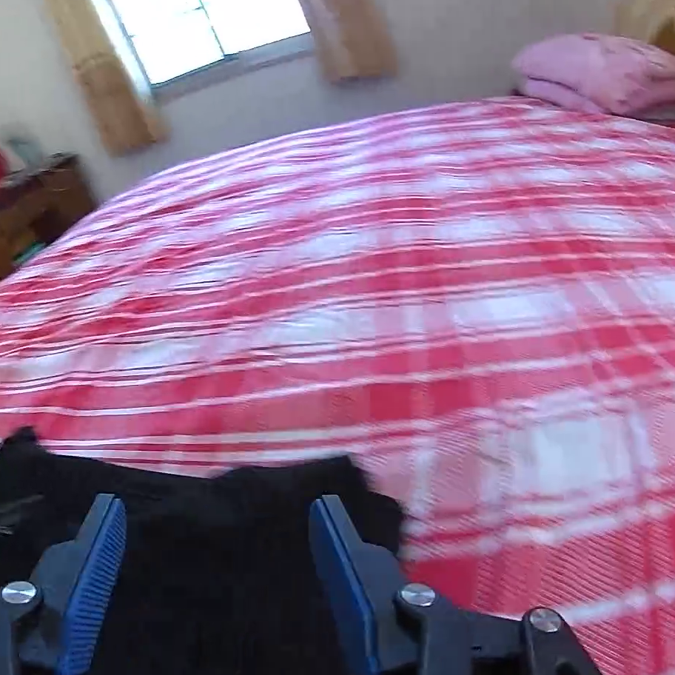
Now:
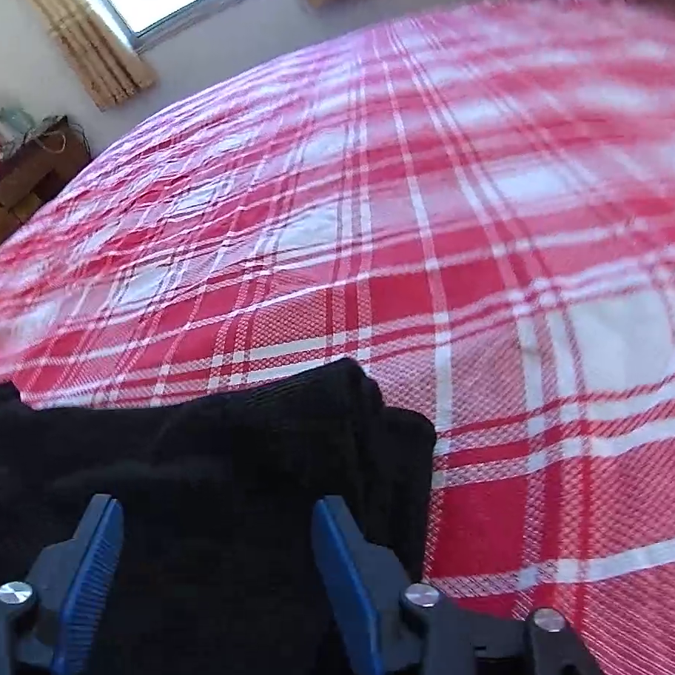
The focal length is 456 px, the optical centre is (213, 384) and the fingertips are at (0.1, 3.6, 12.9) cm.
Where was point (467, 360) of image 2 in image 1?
[439, 462]
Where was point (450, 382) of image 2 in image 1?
[424, 478]
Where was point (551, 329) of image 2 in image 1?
[512, 443]
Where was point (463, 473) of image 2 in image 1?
[428, 548]
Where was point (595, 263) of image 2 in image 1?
[556, 388]
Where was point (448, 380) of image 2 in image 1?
[423, 476]
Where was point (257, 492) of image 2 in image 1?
[259, 538]
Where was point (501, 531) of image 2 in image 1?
[457, 592]
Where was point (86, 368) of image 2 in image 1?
[98, 424]
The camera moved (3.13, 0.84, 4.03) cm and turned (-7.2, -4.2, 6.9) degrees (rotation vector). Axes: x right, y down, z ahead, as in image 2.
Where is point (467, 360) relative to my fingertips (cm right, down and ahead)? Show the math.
In image 1: (439, 462)
Lens distortion: too large to triangulate
Depth ≈ 16.5 cm
Right of the camera ≈ 10.4 cm
Down from the camera ≈ -1.0 cm
Offset = (right, down, depth) - fingertips = (10.4, -1.0, 16.5) - (0.1, 3.6, 12.9) = (10.3, -4.6, 3.6) cm
If I closed now, would that point be between the fingertips? no
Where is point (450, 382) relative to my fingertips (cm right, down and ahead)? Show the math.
In image 1: (424, 478)
Lens distortion: too large to triangulate
Depth ≈ 16.6 cm
Right of the camera ≈ 9.6 cm
Down from the camera ≈ -0.1 cm
Offset = (right, down, depth) - fingertips = (9.6, -0.1, 16.6) - (0.1, 3.6, 12.9) = (9.5, -3.7, 3.7) cm
If I closed now, would that point be between the fingertips? no
